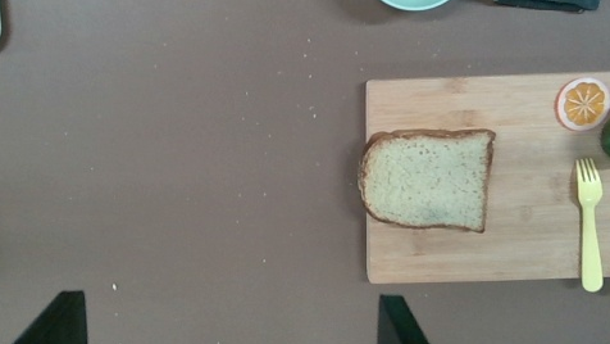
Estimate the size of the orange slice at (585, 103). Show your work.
Real size ≈ 5.6 cm
Edges: (556, 103), (609, 103)
Size in pixels = 609 - 556 = 53 px
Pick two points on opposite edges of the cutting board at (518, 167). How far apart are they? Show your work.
Real size ≈ 23.6 cm
Edges: (516, 75), (522, 278)
Size in pixels = sqrt((522 - 516)^2 + (278 - 75)^2) = 203 px
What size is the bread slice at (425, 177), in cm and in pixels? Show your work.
Real size ≈ 13.9 cm
Edges: (359, 173), (487, 181)
Size in pixels = sqrt((487 - 359)^2 + (181 - 173)^2) = 128 px
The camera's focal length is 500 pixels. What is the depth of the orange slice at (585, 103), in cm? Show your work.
Distance from the camera = focal length * real size / size in pixels = 500 * 5.6 / 53 = 52.8 cm
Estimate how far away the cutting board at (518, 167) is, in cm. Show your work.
Distance from the camera = focal length * real size / size in pixels = 500 * 23.6 / 203 = 58.1 cm
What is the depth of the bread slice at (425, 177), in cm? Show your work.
Distance from the camera = focal length * real size / size in pixels = 500 * 13.9 / 128 = 54.3 cm
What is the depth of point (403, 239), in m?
0.572
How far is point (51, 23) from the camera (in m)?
0.558
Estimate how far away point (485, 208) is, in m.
0.543
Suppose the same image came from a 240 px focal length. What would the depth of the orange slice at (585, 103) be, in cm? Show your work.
Distance from the camera = focal length * real size / size in pixels = 240 * 5.6 / 53 = 25.4 cm
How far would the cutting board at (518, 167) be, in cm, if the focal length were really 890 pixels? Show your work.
Distance from the camera = focal length * real size / size in pixels = 890 * 23.6 / 203 = 103.5 cm
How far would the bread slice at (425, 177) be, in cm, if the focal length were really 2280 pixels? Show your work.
Distance from the camera = focal length * real size / size in pixels = 2280 * 13.9 / 128 = 247.6 cm
